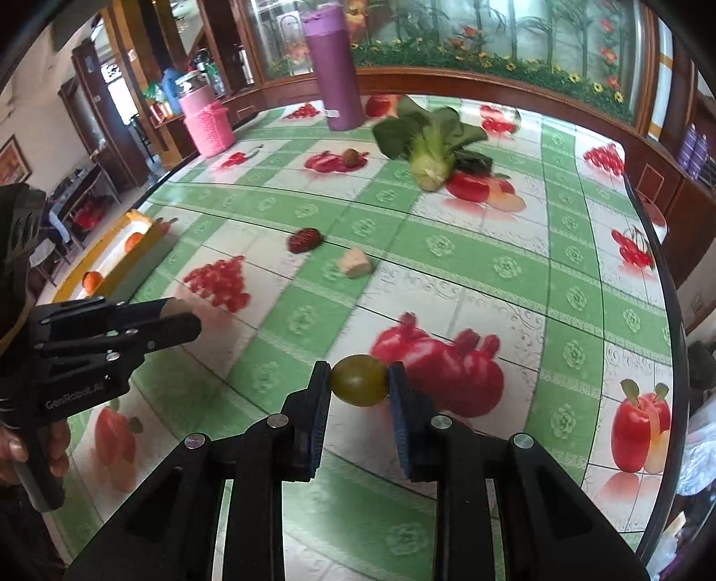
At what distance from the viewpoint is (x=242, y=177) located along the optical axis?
33.9 cm

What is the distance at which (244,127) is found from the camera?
50.6 cm

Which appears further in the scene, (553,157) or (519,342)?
(553,157)

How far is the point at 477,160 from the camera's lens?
9.40 inches

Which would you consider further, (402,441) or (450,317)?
(450,317)

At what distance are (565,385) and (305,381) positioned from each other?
17.1 cm

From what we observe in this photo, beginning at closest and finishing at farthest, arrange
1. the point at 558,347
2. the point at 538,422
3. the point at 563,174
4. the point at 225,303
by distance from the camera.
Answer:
the point at 538,422 → the point at 558,347 → the point at 225,303 → the point at 563,174

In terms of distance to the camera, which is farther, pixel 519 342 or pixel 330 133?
pixel 330 133

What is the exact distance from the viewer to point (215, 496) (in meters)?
0.05

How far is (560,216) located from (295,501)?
1.086ft

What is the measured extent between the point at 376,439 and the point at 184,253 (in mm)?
269

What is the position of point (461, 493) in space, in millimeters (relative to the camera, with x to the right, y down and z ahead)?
(23, 43, 46)

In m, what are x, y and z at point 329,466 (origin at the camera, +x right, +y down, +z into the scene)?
(-0.015, 0.095, 0.134)

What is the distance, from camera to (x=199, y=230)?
0.28 m

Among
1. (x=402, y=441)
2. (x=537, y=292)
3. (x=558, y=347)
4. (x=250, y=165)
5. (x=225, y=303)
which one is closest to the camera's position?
(x=402, y=441)

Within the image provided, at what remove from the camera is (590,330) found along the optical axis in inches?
5.88

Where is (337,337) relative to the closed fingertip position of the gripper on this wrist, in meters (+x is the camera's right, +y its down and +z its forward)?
(-0.013, -0.011, 0.052)

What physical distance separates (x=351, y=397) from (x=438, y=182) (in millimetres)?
220

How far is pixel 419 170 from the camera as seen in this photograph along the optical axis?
0.24 meters

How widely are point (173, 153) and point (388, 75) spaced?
1.79 metres

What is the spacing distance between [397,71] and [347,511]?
1.23 m

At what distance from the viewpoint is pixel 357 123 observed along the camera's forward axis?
0.38 m

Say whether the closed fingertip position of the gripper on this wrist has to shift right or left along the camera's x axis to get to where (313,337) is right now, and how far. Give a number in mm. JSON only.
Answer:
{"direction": "left", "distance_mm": 29}

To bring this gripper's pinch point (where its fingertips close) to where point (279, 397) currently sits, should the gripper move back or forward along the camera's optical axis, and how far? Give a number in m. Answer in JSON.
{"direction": "forward", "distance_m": 0.033}

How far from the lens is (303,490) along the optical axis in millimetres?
127

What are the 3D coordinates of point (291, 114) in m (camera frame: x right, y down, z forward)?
(-0.140, -0.397, 0.486)

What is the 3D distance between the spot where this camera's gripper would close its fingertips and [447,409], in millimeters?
60
